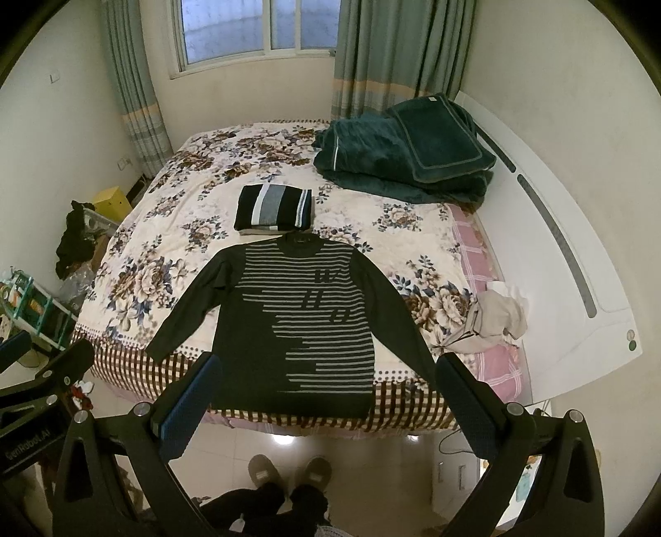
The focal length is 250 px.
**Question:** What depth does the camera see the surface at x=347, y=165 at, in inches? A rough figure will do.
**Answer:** 42 in

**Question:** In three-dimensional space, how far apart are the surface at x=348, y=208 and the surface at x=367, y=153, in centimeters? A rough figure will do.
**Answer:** 28 cm

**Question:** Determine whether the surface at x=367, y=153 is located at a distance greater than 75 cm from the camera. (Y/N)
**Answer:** Y

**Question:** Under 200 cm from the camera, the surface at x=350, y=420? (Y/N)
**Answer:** Y

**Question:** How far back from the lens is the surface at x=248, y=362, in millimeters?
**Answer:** 679 mm

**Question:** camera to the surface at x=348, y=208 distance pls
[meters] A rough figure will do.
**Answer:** 1.04 m

